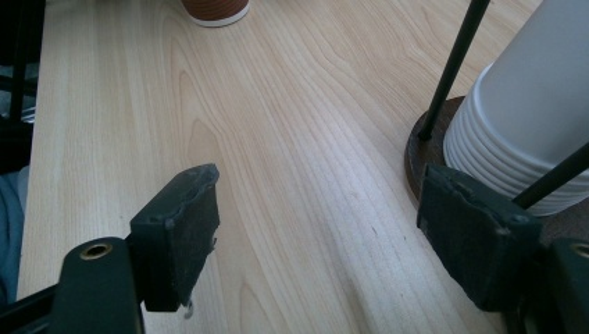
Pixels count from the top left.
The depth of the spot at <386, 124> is 21.4 cm.
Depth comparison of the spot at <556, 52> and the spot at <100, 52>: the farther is the spot at <100, 52>.
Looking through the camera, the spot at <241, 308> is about 16.1 cm away.
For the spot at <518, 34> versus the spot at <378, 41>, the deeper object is the spot at <378, 41>.
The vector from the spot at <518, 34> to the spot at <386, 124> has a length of 9.5 cm.
